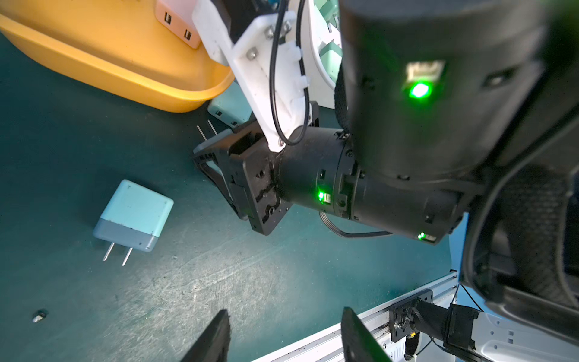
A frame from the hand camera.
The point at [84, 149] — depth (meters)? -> 0.161 meters
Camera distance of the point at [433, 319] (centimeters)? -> 42.2 centimeters
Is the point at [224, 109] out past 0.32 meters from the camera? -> No
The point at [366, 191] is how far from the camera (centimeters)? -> 11.3 centimeters
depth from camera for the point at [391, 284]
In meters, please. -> 0.424 meters
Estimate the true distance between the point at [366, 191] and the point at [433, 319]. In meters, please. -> 0.475 meters
